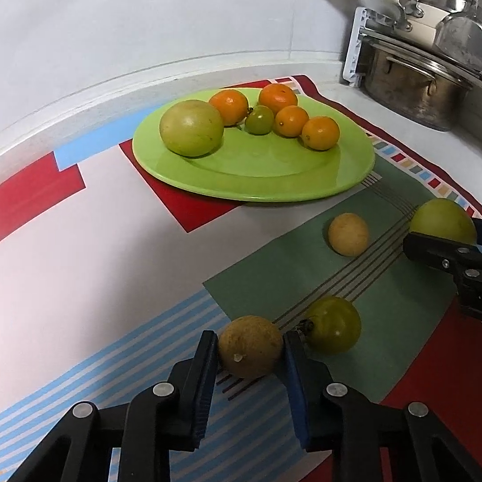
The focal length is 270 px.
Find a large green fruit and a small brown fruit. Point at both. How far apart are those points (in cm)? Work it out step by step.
Large green fruit: pixel (191, 128), depth ~ 18.2 cm
Small brown fruit: pixel (250, 351), depth ~ 10.3 cm
Difference across the image ~ 14.3 cm
Depth difference = 18.2 - 10.3 = 7.9 cm
Distance = sqrt(difference across the image**2 + depth difference**2) = sqrt(14.3**2 + 7.9**2) = 16.3 cm
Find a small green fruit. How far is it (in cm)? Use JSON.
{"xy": [259, 120], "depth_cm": 22.4}
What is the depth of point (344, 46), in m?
0.362
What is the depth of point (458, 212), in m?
0.133
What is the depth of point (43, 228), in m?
0.169
